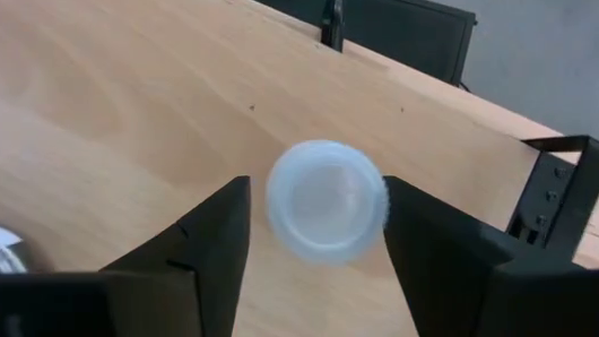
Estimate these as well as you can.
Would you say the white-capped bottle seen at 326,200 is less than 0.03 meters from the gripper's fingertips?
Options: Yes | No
Yes
